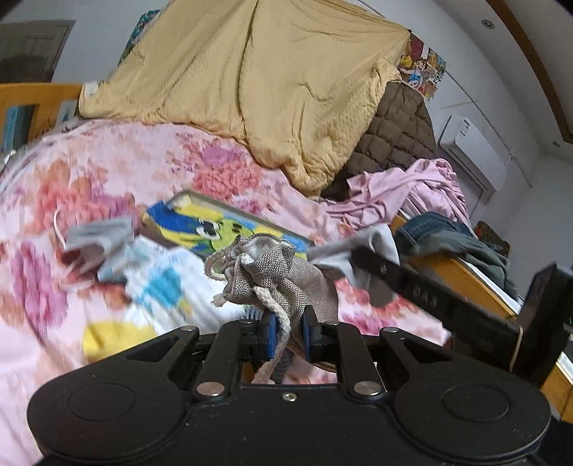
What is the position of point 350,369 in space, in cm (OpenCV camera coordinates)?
(1.7, 3.4, 6.9)

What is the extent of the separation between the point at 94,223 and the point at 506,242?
325.9 centimetres

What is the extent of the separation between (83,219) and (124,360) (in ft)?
1.190

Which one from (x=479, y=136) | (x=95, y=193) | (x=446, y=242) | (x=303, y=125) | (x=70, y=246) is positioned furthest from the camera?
(x=479, y=136)

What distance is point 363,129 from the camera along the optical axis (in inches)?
38.43

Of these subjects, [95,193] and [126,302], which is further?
[95,193]

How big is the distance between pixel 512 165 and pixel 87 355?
305.1 cm

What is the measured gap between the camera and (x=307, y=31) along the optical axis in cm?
106.0

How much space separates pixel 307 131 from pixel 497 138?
75.65 inches

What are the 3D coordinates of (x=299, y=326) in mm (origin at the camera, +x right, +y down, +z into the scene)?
(5, 41, 134)

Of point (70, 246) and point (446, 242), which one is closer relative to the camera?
point (70, 246)

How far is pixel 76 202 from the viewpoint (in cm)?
34.1

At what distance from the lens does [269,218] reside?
0.749m

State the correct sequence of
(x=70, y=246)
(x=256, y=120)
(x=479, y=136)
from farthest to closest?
(x=479, y=136) → (x=256, y=120) → (x=70, y=246)

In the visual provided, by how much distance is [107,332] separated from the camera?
0.179 metres

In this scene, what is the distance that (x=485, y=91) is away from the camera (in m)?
1.466

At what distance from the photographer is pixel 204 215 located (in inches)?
24.28

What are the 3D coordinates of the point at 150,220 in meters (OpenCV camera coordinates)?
(-0.240, -0.045, 0.415)

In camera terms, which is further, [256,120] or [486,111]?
[486,111]

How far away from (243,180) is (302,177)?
0.756ft

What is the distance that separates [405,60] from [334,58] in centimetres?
55.9

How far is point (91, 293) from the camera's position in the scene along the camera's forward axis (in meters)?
0.237

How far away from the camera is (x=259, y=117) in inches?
39.40
